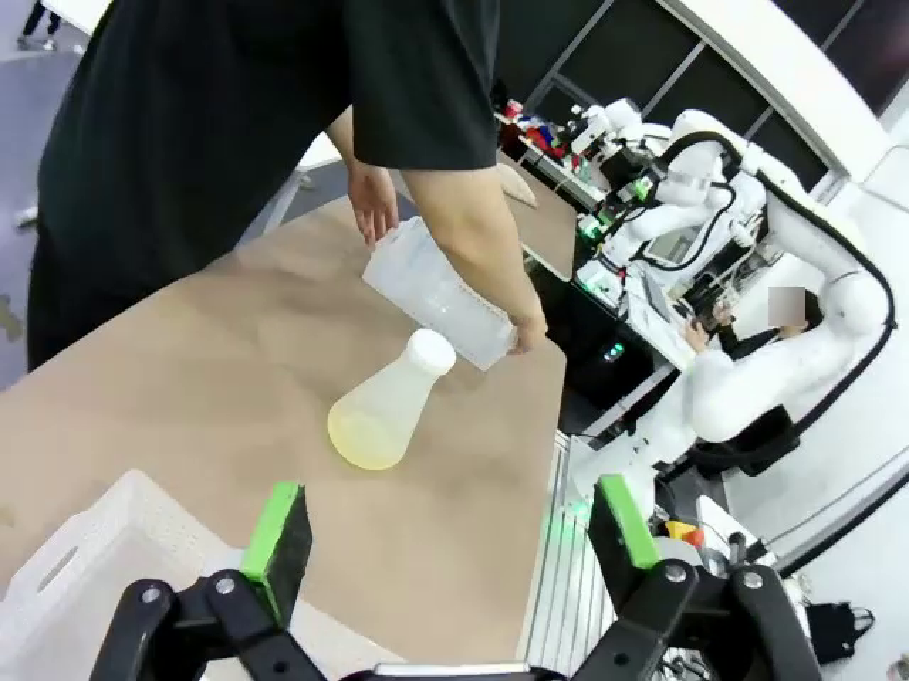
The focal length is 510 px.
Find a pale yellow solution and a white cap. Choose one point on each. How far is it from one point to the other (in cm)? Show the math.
Pale yellow solution: pixel (364, 439), depth ≈ 56.5 cm
White cap: pixel (431, 351), depth ≈ 51.7 cm
Gap in the image plane ≈ 12.5 cm
Depth gap = 56.5 − 51.7 = 4.8 cm
Distance = √(gap in the image plane² + depth gap²) = √(12.5² + 4.8²) = 13.4 cm
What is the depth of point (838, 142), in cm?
374.7
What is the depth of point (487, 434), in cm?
76.5
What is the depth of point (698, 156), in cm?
76.2
